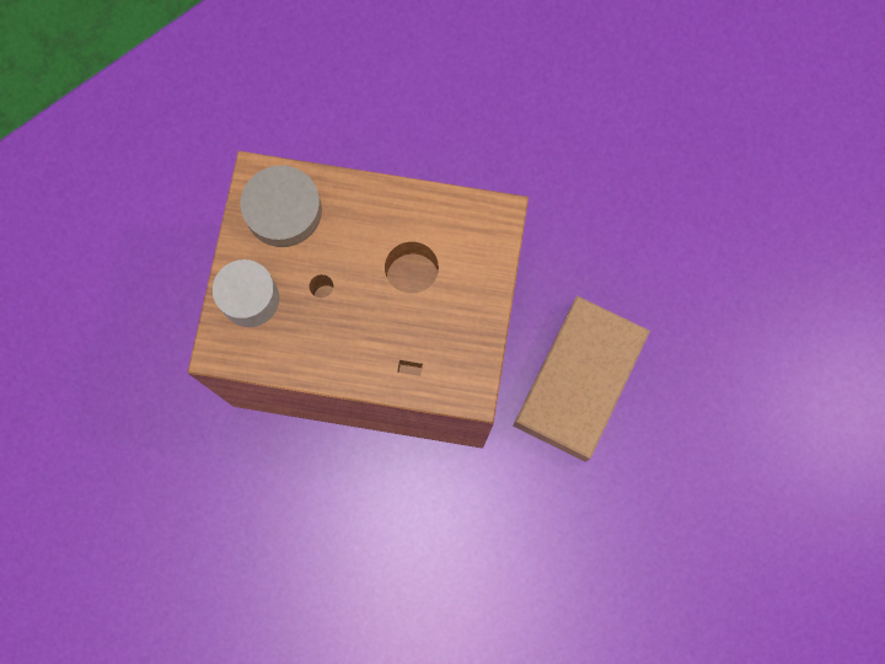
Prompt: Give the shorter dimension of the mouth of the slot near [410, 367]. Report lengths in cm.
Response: 0.4

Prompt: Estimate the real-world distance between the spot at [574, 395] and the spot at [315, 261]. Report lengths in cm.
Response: 11.2

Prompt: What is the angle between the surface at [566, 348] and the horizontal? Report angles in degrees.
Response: 0

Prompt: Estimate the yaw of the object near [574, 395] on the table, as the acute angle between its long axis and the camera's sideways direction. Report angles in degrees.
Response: 63

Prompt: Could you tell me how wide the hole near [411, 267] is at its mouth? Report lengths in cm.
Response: 1.7

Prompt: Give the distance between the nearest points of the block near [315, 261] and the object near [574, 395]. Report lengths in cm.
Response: 1.0

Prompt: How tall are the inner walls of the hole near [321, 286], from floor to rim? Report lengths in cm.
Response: 1.3

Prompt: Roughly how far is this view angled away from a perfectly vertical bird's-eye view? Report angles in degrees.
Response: 13

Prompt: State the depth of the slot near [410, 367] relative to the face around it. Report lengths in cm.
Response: 0.8

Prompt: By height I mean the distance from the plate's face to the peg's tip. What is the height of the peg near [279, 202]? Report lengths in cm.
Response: 0.8

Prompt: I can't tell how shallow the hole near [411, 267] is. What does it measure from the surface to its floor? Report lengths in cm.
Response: 1.3

